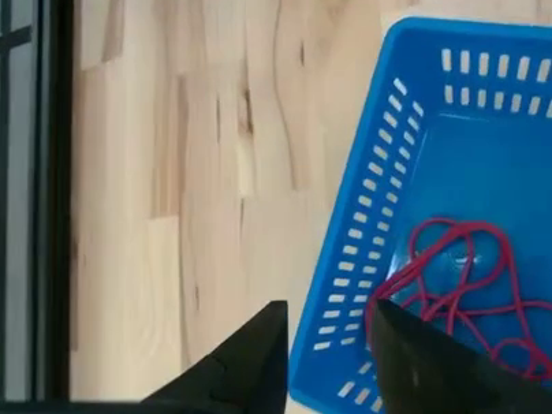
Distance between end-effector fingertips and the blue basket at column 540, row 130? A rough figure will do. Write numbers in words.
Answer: One hundred forty-six millimetres
